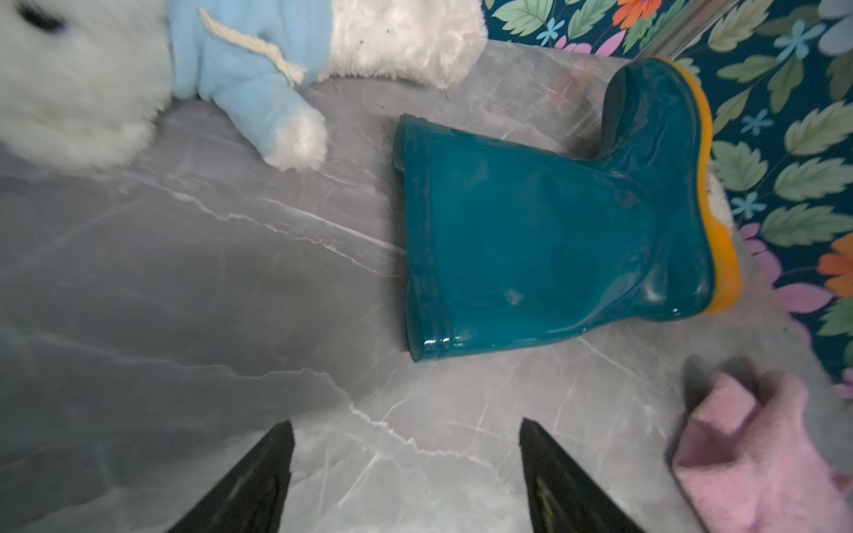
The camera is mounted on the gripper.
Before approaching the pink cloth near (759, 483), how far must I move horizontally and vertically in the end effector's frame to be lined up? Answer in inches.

Right: 9.7 inches, then down: 5.4 inches.

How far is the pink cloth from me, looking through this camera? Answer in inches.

8.4 inches.

